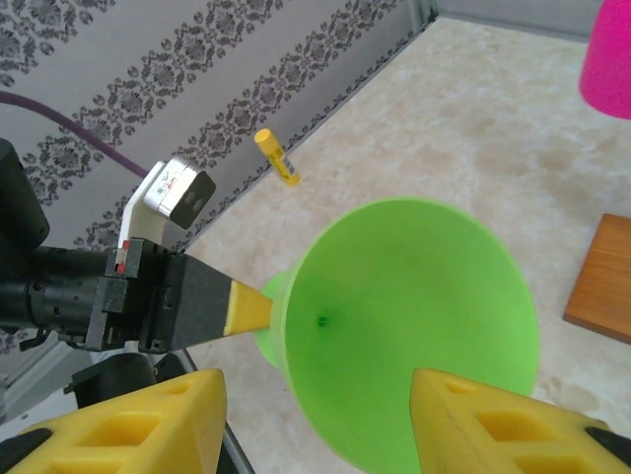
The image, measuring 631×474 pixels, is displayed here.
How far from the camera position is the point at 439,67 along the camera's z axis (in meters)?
0.640

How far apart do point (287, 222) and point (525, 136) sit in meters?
0.346

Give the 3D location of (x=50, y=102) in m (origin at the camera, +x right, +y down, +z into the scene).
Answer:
(-0.339, -0.177, 0.490)

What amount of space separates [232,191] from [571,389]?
23.25 inches

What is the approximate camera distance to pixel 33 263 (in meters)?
0.249

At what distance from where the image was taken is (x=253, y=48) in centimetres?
61.3

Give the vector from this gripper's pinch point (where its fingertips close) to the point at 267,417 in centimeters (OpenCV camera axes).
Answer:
(-5.5, 16.5, 34.7)

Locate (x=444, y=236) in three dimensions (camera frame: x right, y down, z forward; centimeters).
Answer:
(4.8, -0.2, 14.4)

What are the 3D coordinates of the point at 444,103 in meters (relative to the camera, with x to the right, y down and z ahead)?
(0.197, -0.211, 0.592)

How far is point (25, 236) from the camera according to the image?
0.231m

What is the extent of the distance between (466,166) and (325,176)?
20.8 cm

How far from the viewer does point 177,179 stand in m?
0.255

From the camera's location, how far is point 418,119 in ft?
1.952

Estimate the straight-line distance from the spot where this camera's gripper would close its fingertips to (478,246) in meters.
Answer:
0.080

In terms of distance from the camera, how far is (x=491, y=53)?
0.609 meters

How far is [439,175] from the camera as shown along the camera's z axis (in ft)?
1.722

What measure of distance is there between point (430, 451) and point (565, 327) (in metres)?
0.367

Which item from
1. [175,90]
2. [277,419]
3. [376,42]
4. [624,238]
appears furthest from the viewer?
[376,42]

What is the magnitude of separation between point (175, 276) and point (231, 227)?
388mm

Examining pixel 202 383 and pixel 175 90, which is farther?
pixel 175 90

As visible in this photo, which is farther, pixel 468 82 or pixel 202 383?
pixel 468 82

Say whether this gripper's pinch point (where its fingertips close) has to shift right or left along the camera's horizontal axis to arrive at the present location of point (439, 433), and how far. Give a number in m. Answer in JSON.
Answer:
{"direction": "right", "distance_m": 0.023}

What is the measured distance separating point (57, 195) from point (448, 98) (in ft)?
1.958

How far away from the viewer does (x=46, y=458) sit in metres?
0.056

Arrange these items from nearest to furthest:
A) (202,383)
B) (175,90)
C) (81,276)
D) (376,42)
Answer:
(202,383) → (81,276) → (175,90) → (376,42)

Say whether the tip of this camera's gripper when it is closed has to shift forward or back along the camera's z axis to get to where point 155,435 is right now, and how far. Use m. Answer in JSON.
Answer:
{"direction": "back", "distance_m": 0.031}

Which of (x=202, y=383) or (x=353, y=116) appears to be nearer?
(x=202, y=383)
